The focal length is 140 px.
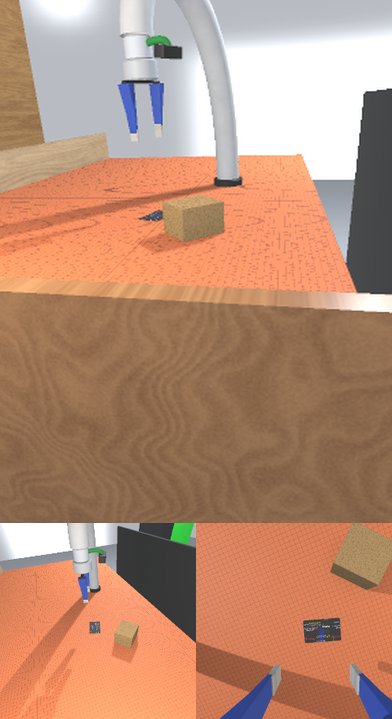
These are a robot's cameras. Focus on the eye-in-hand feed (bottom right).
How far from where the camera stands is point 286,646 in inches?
13.05

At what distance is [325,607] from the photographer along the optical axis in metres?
0.31

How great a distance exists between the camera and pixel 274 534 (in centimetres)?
31.5

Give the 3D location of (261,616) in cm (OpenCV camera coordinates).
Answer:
(-7.1, -1.1, 33.6)

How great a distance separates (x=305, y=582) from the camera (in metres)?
0.31

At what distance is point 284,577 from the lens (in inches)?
12.54

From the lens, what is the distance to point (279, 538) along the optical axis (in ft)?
1.03

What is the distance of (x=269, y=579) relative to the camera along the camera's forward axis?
0.33m

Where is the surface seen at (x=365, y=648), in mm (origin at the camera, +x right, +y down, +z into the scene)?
(171, 64, 298)

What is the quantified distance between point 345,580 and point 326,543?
0.09m

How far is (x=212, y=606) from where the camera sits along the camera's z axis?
35.5cm

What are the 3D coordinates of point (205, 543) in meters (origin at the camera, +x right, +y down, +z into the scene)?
(-0.191, -0.171, 0.344)

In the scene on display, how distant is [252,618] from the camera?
340 mm
